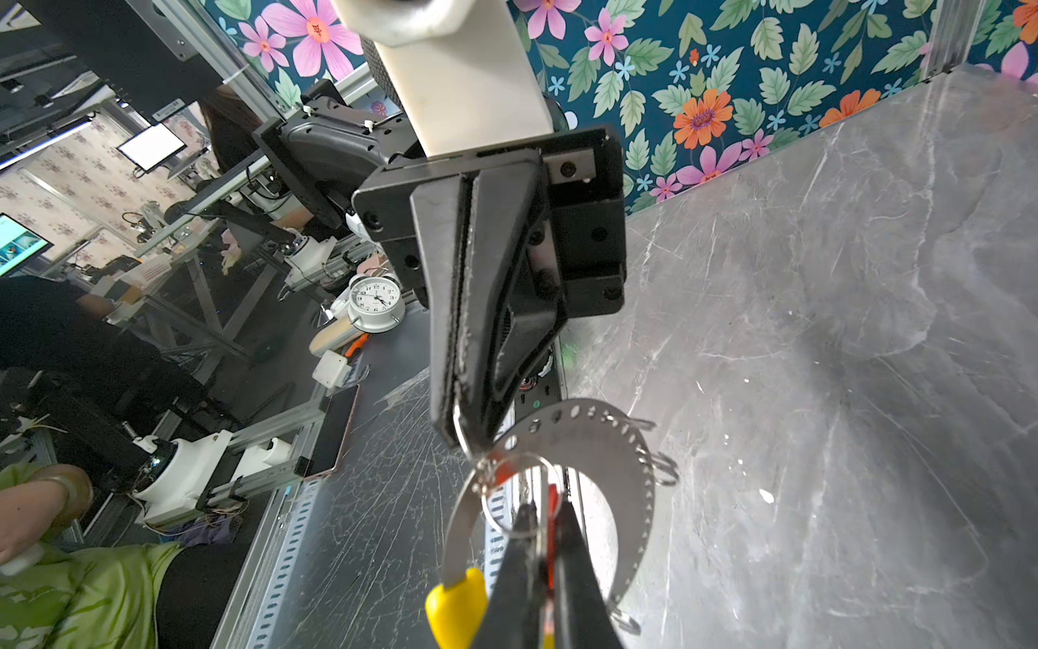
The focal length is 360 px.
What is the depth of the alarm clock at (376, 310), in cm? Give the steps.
Actual size: about 12.1 cm
Edge pixels: (376, 276), (376, 333)
Size in the image = 333 - 276 = 57 px
Depth = focal length * actual size / size in the image = 360 * 12.1 / 57 = 76.4 cm
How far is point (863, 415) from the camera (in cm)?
36.0
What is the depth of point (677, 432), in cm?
42.7
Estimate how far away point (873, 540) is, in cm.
30.7
